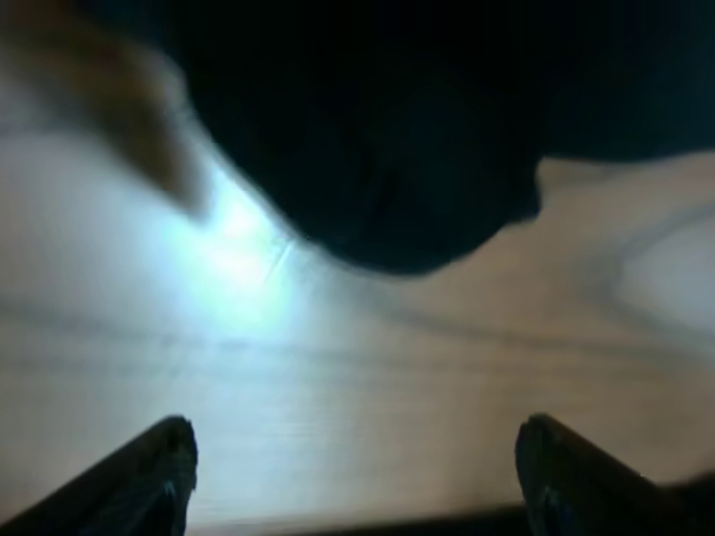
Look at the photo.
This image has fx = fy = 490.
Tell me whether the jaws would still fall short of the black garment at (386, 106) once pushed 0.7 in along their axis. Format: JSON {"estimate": true}
